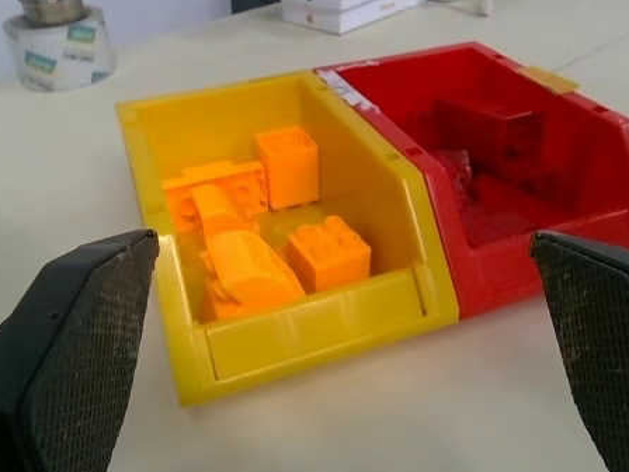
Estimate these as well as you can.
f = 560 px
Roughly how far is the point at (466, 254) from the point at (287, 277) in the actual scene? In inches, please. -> About 3.0 inches.
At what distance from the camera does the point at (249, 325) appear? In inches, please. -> About 8.6 inches.
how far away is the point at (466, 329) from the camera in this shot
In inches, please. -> About 10.3 inches.
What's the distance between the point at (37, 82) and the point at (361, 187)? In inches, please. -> About 15.4 inches.
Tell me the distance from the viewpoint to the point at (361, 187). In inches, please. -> About 10.9 inches.
